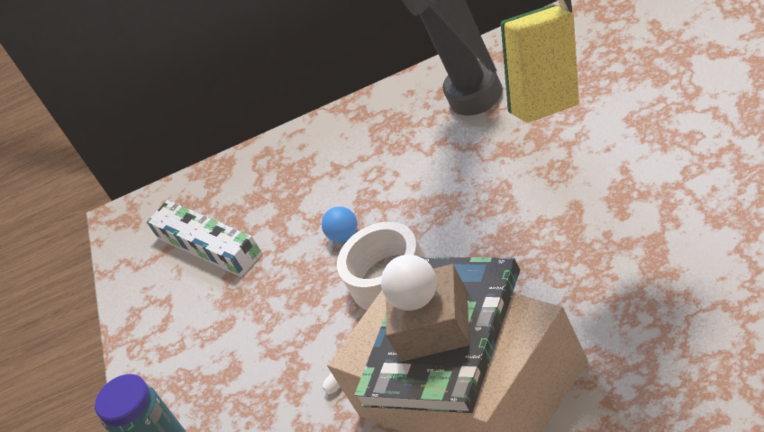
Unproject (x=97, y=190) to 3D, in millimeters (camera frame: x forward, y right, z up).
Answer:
(3656, -606, 55)

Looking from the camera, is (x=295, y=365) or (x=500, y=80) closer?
(x=295, y=365)

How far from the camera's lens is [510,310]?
180.2 centimetres

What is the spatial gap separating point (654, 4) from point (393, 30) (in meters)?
0.419

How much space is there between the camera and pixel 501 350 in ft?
5.806

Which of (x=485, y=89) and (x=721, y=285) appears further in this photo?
(x=485, y=89)

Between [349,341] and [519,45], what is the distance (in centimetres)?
37.7

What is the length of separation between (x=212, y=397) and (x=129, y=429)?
184 mm

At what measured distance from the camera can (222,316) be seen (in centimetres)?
210.0

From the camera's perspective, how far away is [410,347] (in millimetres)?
1765

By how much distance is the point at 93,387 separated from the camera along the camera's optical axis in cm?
325.3

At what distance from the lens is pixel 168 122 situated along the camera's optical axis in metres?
2.471

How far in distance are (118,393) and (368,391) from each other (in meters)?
0.286

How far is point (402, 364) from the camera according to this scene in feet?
5.835

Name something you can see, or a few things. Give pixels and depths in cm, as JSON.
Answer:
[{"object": "sponge", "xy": [540, 63], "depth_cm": 175.0}]

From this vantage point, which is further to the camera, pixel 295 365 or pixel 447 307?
pixel 295 365

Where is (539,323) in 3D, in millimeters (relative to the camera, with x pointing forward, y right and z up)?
(1775, 163, -112)

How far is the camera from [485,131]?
2.149m
